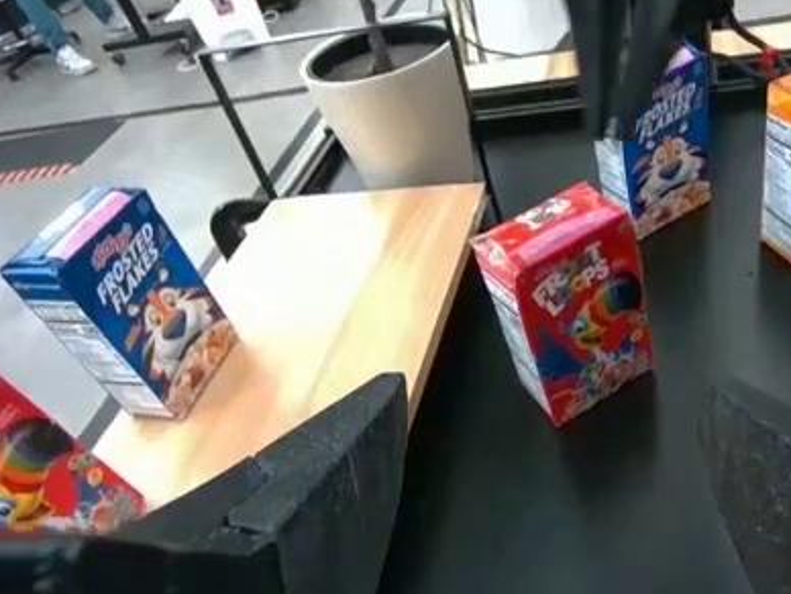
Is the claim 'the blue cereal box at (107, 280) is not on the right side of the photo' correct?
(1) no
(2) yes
2
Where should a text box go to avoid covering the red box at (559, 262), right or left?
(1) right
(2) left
2
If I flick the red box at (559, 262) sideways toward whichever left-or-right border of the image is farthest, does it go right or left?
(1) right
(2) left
2
